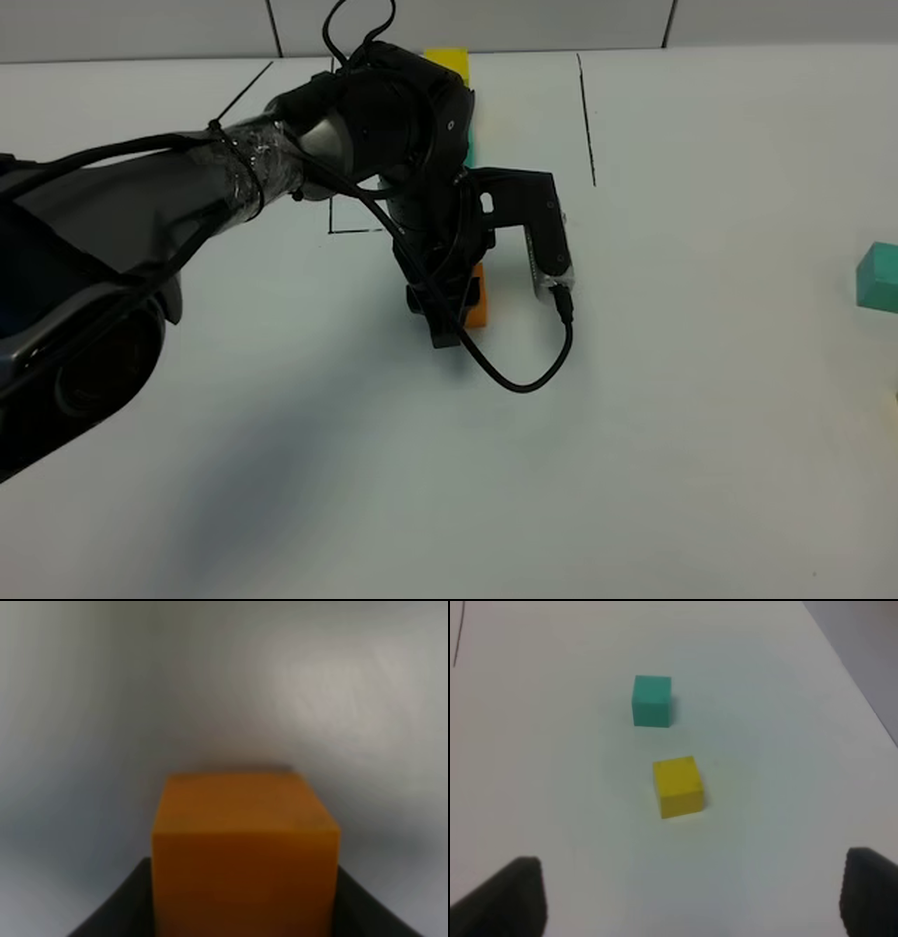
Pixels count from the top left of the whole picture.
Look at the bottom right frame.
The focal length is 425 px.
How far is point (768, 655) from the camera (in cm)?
59.0
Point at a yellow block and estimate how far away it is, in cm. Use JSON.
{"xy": [677, 785], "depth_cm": 39.7}
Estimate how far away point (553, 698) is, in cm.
52.4
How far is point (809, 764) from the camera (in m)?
0.466
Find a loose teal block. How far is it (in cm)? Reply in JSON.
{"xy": [652, 700], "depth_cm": 47.1}
